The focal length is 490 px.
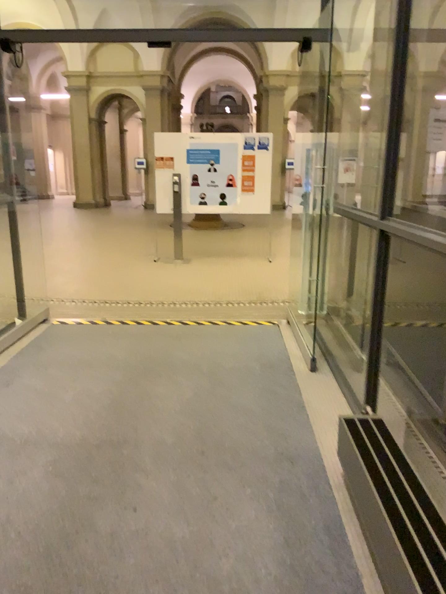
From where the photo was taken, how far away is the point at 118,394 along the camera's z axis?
3137 millimetres

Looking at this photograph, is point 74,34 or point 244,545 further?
point 74,34

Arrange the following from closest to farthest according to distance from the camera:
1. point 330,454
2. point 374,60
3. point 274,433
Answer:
point 330,454 < point 274,433 < point 374,60

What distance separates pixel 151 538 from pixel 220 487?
42cm

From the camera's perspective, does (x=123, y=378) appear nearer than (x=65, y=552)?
No

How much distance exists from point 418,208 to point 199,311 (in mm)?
2283

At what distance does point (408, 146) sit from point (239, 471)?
8.60ft

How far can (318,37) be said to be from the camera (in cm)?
404

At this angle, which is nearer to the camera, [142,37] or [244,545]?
[244,545]

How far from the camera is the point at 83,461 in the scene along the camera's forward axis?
2393 mm

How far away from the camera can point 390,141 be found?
3.11 m

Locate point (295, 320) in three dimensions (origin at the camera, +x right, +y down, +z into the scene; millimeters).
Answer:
(690, 282, 4652)

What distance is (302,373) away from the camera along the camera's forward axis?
3.48 meters

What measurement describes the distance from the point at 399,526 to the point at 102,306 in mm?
3876

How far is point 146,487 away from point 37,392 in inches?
51.5

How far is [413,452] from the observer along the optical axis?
7.79ft

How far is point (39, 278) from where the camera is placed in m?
4.88

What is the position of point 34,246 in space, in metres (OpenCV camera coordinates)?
(-1.90, -0.45, 4.98)

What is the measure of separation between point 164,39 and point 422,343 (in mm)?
3274

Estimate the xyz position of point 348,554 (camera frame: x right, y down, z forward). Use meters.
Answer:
(0.46, 0.97, 1.81)

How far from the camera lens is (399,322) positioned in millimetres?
4613

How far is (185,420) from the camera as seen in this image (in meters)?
2.81

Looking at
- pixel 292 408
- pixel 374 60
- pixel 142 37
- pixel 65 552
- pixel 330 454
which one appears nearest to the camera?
pixel 65 552
